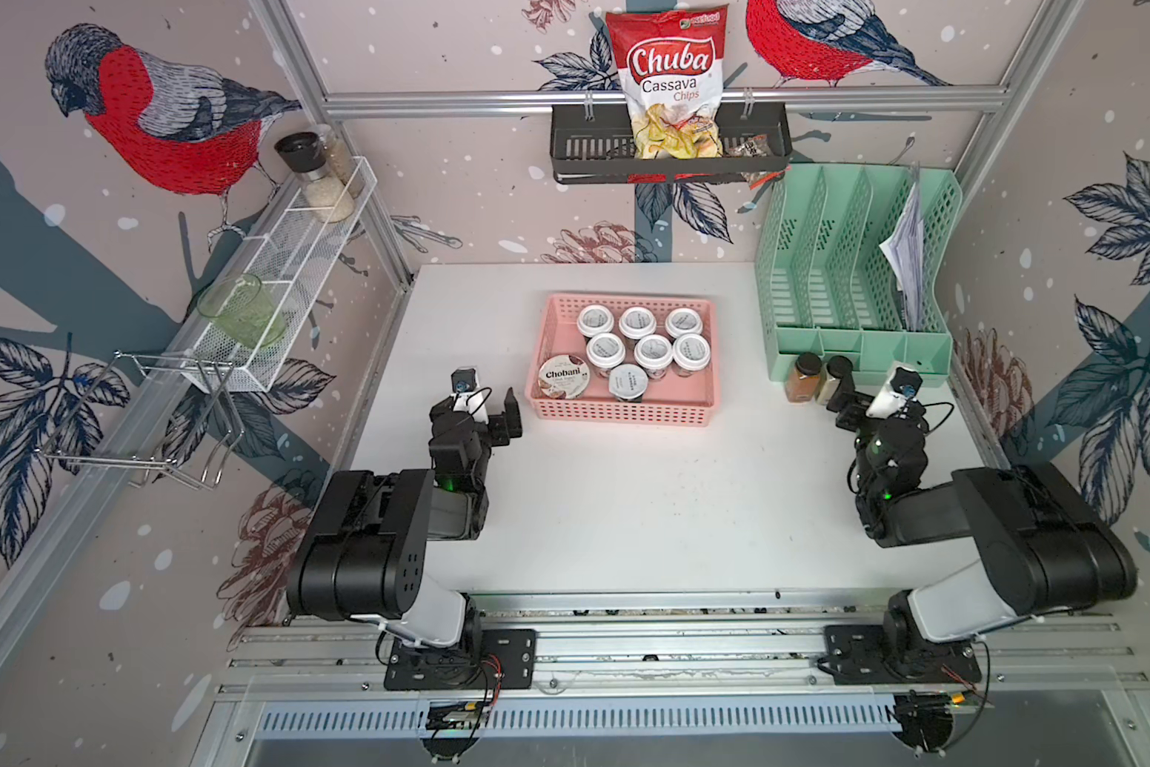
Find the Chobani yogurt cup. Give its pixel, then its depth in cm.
(564, 376), 99.4 cm
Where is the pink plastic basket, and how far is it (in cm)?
(604, 358), 99.3 cm
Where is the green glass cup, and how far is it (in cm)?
(240, 303), 70.3 cm
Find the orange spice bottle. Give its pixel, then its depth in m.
(797, 389), 0.977 m
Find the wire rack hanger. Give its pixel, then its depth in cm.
(177, 417), 68.5 cm
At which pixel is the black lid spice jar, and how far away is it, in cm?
(304, 152), 79.6 cm
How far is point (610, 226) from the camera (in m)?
1.206
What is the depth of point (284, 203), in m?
0.838
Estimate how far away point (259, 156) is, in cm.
83.2
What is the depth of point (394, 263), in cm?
121.8
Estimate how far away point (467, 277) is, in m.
1.250
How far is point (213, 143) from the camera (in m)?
0.745
